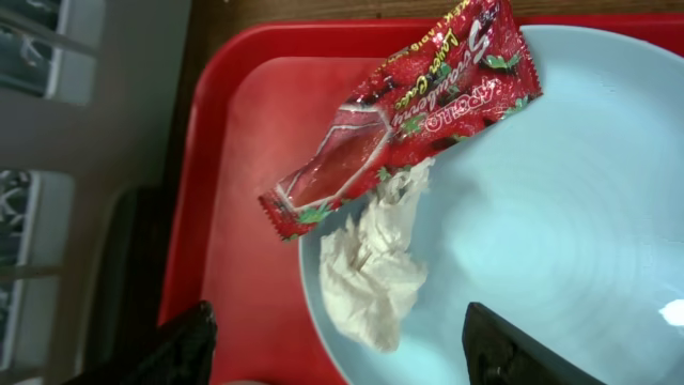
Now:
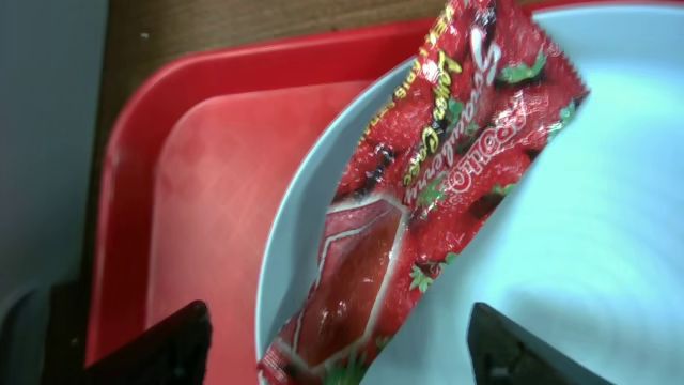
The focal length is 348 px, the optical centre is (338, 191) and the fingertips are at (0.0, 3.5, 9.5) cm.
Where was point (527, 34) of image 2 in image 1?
[512, 37]
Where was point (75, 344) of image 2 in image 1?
[154, 238]
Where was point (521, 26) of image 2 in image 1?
[509, 29]
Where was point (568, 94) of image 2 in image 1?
[526, 90]
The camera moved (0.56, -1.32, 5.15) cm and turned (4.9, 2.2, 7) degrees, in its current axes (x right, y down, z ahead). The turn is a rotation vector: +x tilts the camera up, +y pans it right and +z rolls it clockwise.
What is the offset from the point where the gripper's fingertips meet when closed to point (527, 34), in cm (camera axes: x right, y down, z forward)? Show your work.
Match in image 1: (512, 37)
Lens distortion: small
With the camera's turn undone = (512, 37) rotated by (-4.9, -2.2, -7) degrees = (473, 56)
Disparity in x = 473 − 527 = -54 px
Pixels from centre = 473 − 338 = 135 px
Depth = (focal length × move right − pixels from centre × move ahead) ÷ disparity = (348 × 0.56 − 135 × 5.15) ÷ (-54) = (194.88 − 695.25) ÷ (-54) = -500.37 ÷ (-54) = 9.3 cm
Right of the camera = (x − centre x) × depth ÷ focal length = (527 − 338) × 9.3 ÷ 348 = 5.1 cm
Down from the camera = (y − centre y) × depth ÷ focal length = (34 − 191) × 9.3 ÷ 348 = -4.2 cm
From the fingertips = (right, down, depth) − fingertips = (5.1, -4.2, 9.3) − (0.0, 3.5, 9.5) = (5.1, -7.7, -0.2) cm
Between the fingers? no
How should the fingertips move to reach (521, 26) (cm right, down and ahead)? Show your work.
Match in image 1: (509, 29)
Lens distortion: small
With the camera's turn undone = (509, 29) rotated by (-4.9, -2.2, -7) degrees = (469, 49)
Disparity in x = 469 − 521 = -52 px
Pixels from centre = 469 − 338 = 131 px
Depth = (focal length × move right − pixels from centre × move ahead) ÷ disparity = (348 × 0.56 − 131 × 5.15) ÷ (-52) = (194.88 − 674.65) ÷ (-52) = -479.77 ÷ (-52) = 9.2 cm
Right of the camera = (x − centre x) × depth ÷ focal length = (521 − 338) × 9.2 ÷ 348 = 4.8 cm
Down from the camera = (y − centre y) × depth ÷ focal length = (26 − 191) × 9.2 ÷ 348 = -4.4 cm
From the fingertips = (right, down, depth) − fingertips = (4.8, -4.4, 9.2) − (0.0, 3.5, 9.5) = (4.8, -7.9, -0.3) cm
Between the fingers? no
